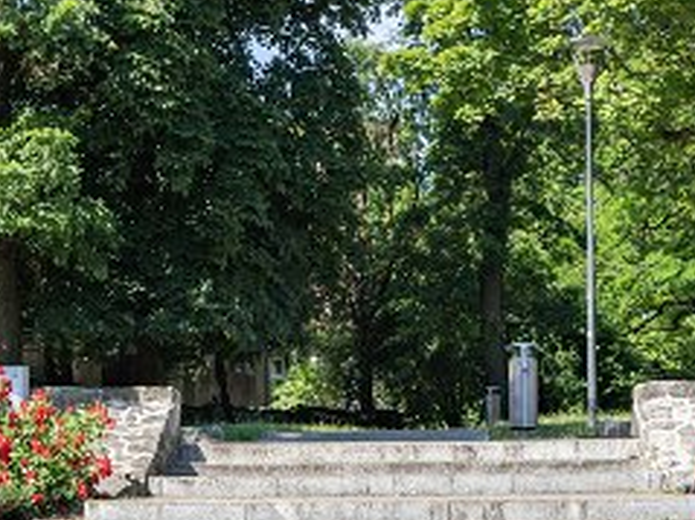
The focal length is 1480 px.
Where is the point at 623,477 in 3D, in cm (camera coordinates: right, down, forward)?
(226, 178, 1198)

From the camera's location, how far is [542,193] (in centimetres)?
3476

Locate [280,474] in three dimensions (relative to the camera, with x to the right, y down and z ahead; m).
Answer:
(-0.57, 1.82, 12.50)

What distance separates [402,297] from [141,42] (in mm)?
14159

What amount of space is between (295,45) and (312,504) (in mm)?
15992

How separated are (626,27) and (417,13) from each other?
5.21 meters

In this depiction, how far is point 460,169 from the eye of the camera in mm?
32591

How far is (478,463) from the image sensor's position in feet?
41.6

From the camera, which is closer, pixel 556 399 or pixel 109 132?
pixel 109 132

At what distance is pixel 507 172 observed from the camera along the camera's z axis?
3257cm

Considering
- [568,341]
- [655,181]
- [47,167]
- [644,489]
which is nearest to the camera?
[644,489]

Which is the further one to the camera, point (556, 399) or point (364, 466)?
point (556, 399)

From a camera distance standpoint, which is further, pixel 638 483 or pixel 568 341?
pixel 568 341

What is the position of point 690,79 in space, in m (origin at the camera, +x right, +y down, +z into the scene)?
(4.86, -2.54, 21.06)

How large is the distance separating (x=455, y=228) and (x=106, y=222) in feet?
42.8

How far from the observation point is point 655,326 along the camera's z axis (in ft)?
120

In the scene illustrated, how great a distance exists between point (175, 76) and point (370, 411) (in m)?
14.6

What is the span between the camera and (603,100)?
2240 centimetres

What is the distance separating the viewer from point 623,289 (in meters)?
35.4

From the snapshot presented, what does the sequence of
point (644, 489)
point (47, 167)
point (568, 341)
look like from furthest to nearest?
point (568, 341), point (47, 167), point (644, 489)

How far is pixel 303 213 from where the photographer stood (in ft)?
80.2

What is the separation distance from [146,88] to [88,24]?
130cm

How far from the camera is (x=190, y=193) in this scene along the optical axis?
888 inches
